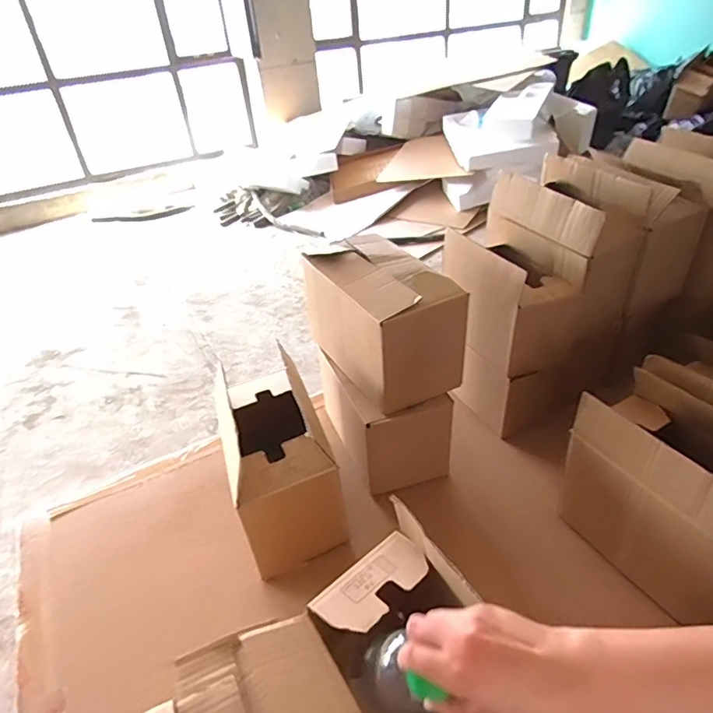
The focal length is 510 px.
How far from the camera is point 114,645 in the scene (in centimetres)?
64.5

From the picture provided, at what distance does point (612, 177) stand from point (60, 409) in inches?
96.16

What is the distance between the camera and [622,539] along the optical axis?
2.284ft

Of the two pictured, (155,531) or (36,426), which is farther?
(36,426)

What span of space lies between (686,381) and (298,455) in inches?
19.12

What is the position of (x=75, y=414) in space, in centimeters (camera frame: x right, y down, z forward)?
(-129.5, 26.7, 234.5)

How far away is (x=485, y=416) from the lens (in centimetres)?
90.1

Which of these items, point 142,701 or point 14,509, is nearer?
point 142,701

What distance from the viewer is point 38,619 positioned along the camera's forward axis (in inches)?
26.34

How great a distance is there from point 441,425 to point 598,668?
0.43 m

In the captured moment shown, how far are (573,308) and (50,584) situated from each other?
0.84 meters

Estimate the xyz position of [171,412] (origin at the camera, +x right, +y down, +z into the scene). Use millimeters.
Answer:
(-834, 251, 2299)

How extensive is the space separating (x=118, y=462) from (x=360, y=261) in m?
1.72

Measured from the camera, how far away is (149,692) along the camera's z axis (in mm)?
611

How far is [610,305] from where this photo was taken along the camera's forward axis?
2.851ft

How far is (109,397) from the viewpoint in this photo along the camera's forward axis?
242.1 centimetres

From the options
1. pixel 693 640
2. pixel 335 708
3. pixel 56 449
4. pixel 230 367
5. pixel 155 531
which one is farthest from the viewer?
pixel 230 367

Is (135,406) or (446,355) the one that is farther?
(135,406)

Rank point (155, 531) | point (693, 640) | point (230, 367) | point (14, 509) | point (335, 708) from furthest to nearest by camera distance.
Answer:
point (230, 367)
point (14, 509)
point (155, 531)
point (335, 708)
point (693, 640)

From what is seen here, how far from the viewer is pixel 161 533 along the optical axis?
76.1cm

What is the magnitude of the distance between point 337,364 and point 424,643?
48.7 cm

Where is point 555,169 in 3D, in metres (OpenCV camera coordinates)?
(0.347, -0.326, 0.888)

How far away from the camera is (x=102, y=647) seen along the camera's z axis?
642 millimetres
